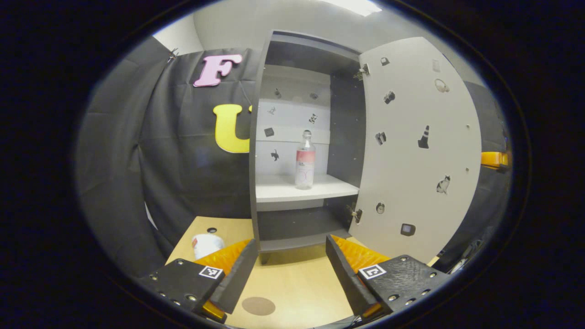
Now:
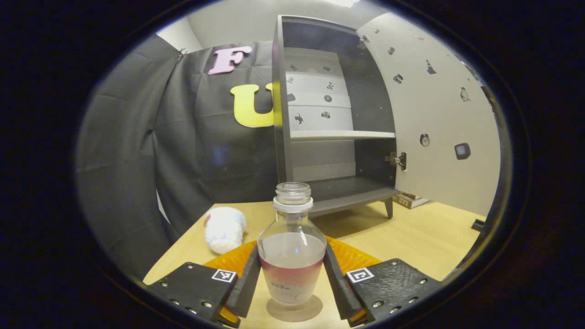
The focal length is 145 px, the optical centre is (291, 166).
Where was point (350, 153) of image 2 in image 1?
hidden
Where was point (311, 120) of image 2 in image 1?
[286, 158]
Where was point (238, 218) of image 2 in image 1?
[218, 243]
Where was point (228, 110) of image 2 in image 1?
[209, 132]
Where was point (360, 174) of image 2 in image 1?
[327, 207]
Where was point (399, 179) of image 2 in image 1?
[352, 228]
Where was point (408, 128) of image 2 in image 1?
[371, 191]
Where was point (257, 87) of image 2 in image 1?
[240, 108]
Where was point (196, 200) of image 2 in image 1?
[181, 212]
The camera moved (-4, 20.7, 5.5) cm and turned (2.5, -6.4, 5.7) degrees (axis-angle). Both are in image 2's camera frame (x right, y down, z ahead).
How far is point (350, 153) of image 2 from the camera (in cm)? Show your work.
Same point in image 1: hidden, so can't triangulate
Depth by eye: about 65.0 cm
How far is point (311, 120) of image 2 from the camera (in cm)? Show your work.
Same point in image 1: (286, 158)
Lens distortion: too large to triangulate
Depth by eye: about 60.2 cm
